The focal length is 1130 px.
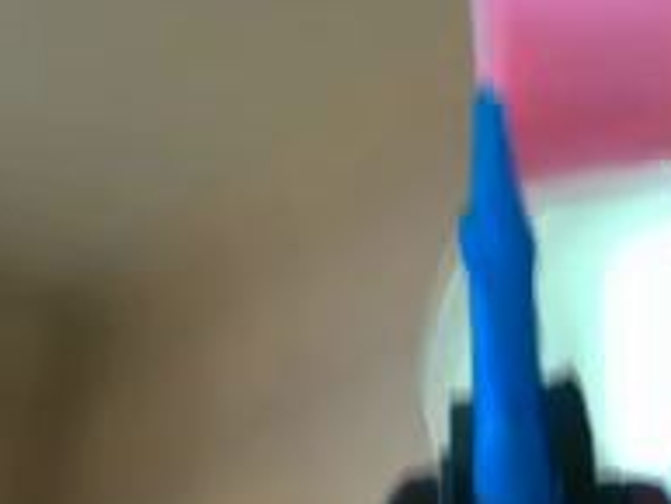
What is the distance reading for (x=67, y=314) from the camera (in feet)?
3.938

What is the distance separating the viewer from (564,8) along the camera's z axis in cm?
13.2

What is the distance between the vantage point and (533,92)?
0.136m

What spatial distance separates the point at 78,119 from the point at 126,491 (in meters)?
0.317

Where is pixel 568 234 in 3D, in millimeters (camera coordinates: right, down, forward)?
(110, -8, 524)

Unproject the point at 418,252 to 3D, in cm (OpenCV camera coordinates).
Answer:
(5.9, -0.1, 77.7)

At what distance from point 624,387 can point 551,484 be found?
0.460 m

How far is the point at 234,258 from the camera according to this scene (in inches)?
39.40

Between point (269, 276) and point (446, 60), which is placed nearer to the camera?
point (446, 60)

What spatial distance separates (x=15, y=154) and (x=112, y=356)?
0.800 ft

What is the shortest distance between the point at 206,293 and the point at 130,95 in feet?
0.681

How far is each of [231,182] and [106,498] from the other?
29.1 cm

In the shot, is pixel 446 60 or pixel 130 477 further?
pixel 130 477

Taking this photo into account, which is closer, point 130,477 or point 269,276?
point 269,276

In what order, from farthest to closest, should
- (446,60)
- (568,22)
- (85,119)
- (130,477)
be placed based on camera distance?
(130,477) → (85,119) → (446,60) → (568,22)

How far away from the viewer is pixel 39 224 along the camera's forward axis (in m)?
1.073

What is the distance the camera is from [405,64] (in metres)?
0.832

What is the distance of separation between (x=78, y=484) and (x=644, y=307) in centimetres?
70.6

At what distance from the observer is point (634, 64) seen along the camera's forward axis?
0.134 m

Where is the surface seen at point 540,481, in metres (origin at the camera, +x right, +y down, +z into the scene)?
(0.015, 0.017, 0.085)

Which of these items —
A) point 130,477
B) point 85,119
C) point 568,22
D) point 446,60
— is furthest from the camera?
point 130,477

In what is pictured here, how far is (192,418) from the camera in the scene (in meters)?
0.961

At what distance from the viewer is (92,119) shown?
925 millimetres
